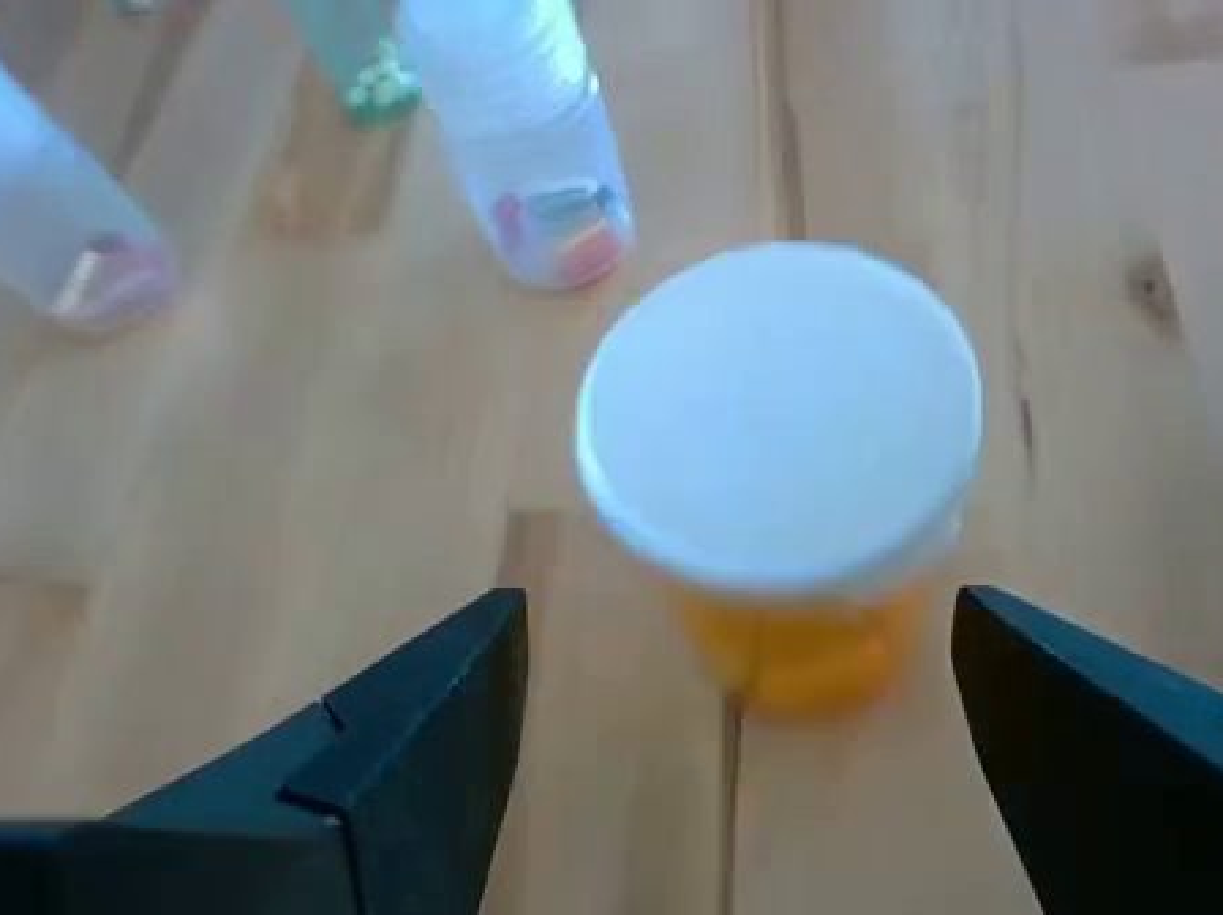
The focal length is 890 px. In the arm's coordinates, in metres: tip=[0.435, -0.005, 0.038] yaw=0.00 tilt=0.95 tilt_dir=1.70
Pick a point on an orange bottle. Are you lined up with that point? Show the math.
Orange bottle: pixel (783, 491)
Spot straight below the gripper: (794, 750)
Error right in the image ≈ 0.004 m
Error up in the image ≈ 0.017 m
Image right, in the arm's axes = (cos(yaw), sin(yaw)) = (cos(0.00), sin(0.00)) = (1.000, 0.000)
Image up, in the arm's axes = (-sin(yaw), cos(yaw)) = (0.000, 1.000)
Move = error right × image right + error up × image up = 0.004 × (1.000, 0.000) + 0.017 × (0.000, 1.000) = (0.004, 0.017) m
New position = tip + move = (0.435, -0.005) + (0.004, 0.017) = (0.439, 0.012) m
Length of the move = √(0.004² + 0.017²) = 0.017 m
Lined up (within 0.02 m)? 0.017 < 0.02, so yes
